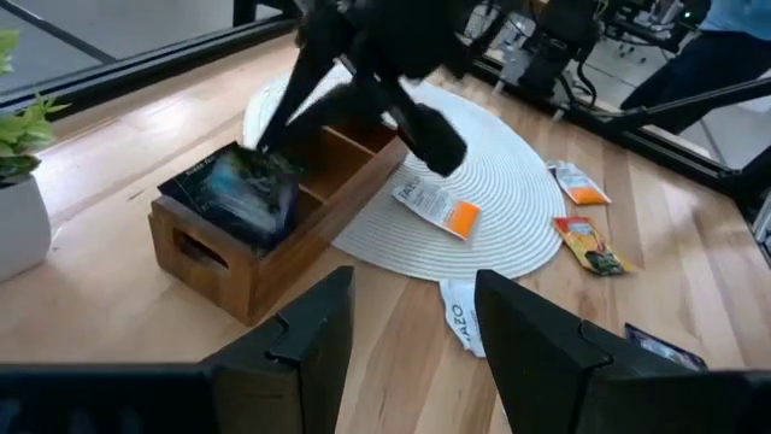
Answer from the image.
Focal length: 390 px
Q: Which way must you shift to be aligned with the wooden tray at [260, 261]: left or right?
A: Left.
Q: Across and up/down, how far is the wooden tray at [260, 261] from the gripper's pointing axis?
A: Left 8.2 centimetres, down 4.1 centimetres.
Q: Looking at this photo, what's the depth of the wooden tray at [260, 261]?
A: Roughly 22.1 centimetres.
